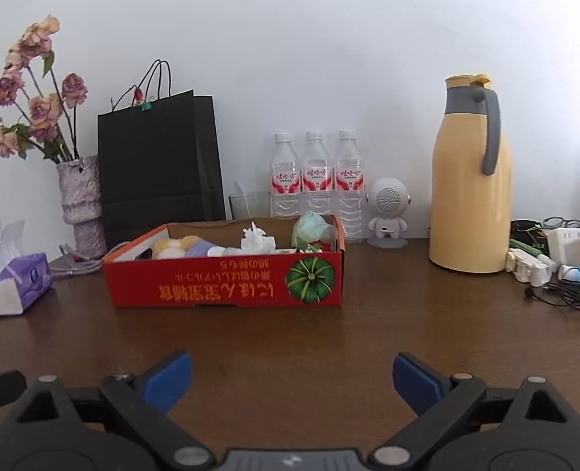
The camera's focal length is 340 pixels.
Tell me the distance from the viewpoint to the surface at (x=222, y=313).
16.0 inches
Find which of the surface at (x=188, y=241) and the surface at (x=162, y=53) lies farther from the camera.
the surface at (x=162, y=53)
Identify the one closer to the camera: the surface at (x=548, y=154) or the small clutter at (x=576, y=260).
the small clutter at (x=576, y=260)
Of the surface at (x=326, y=248) and the surface at (x=116, y=165), which sits deeper in the scene?
the surface at (x=116, y=165)
At what distance from the camera does the surface at (x=158, y=295) appear?
16.7 inches
how far apart the surface at (x=162, y=53) and the surface at (x=116, y=165)
11.3 inches
Based on this photo, what's the distance between the surface at (x=188, y=241) and the small clutter at (x=576, y=260)?
25.8 inches
